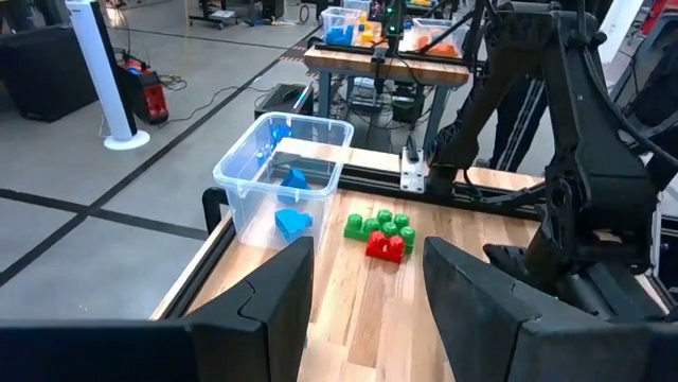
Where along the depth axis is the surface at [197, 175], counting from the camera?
Maybe 2276 millimetres.
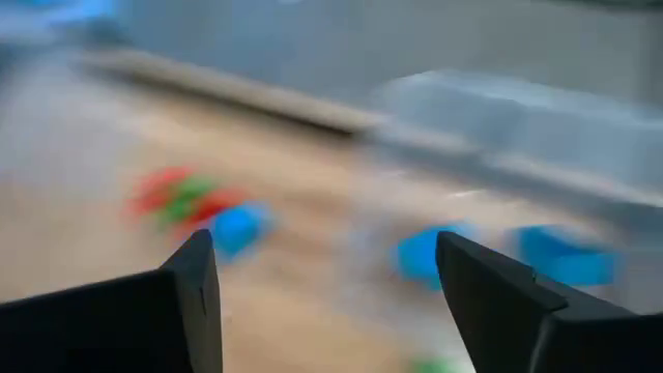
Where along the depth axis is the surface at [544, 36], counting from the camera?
Maybe 419 millimetres.
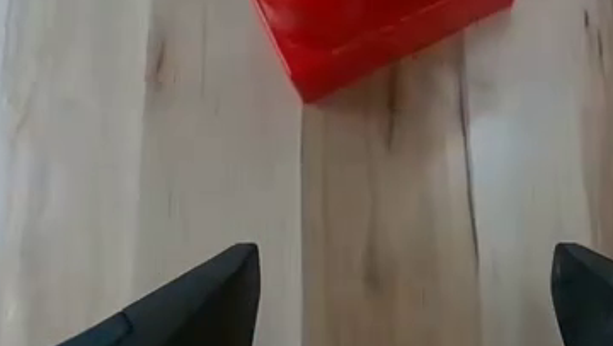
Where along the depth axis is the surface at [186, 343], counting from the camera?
Maybe 73 millimetres.
